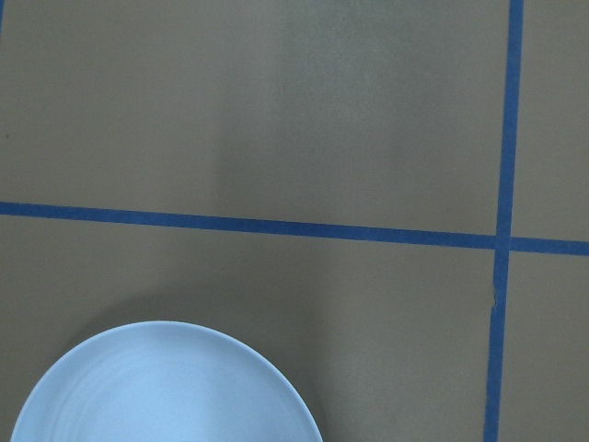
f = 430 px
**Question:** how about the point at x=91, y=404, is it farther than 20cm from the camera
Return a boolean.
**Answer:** True

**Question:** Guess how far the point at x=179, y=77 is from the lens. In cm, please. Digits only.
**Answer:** 32.6

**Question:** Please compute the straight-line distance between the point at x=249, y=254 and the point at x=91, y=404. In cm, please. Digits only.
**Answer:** 16.2

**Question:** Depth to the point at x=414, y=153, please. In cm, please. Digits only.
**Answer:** 31.1

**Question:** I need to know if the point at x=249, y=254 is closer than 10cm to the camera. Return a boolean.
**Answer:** False

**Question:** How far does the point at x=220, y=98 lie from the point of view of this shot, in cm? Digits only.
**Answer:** 32.4

